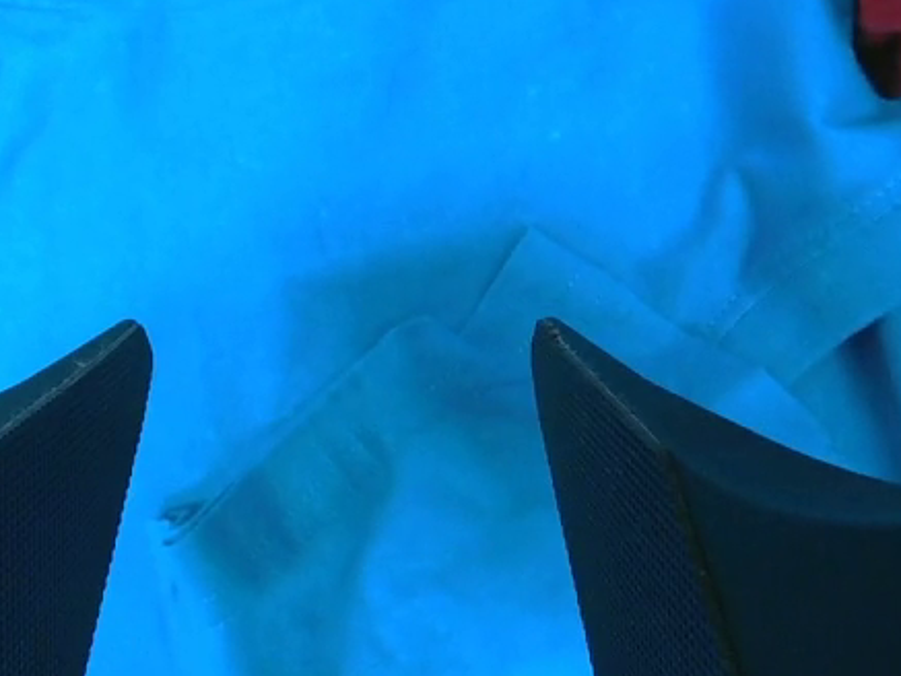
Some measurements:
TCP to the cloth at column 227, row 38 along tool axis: 86 mm
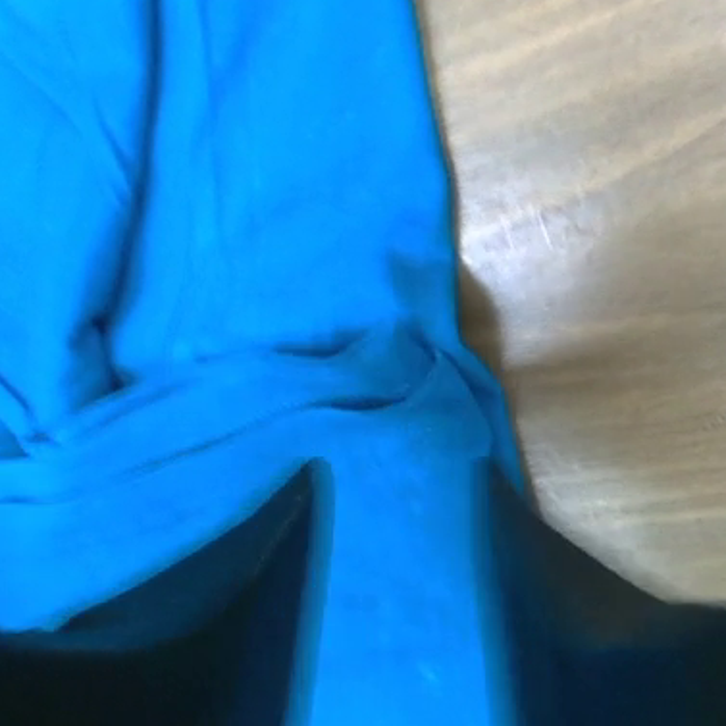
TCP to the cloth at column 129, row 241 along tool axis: 75 mm
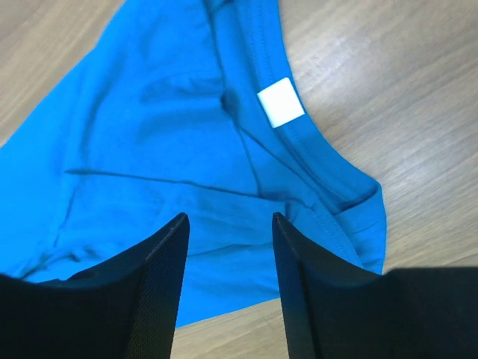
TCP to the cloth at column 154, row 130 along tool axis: 88 mm
